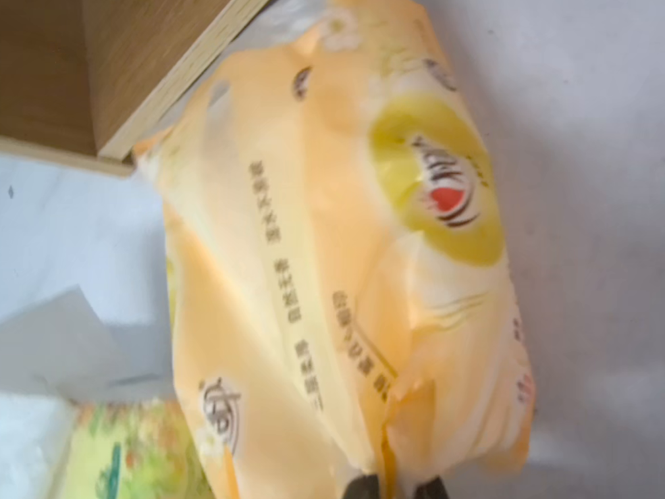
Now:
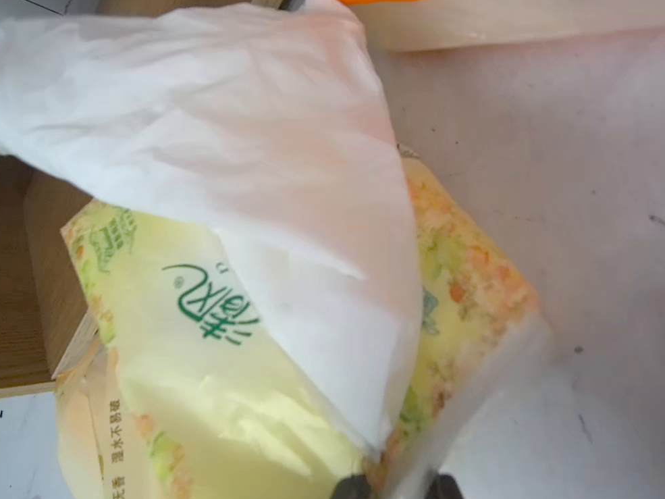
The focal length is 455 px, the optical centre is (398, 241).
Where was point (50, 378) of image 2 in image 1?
[96, 152]
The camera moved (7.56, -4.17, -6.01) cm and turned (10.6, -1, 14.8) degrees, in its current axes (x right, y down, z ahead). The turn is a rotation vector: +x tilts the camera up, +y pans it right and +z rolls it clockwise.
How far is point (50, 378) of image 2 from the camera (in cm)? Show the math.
Match in image 1: (96, 152)
Lens distortion: small, but non-square pixels can throw off triangulation
Depth by eye ≈ 29.5 cm
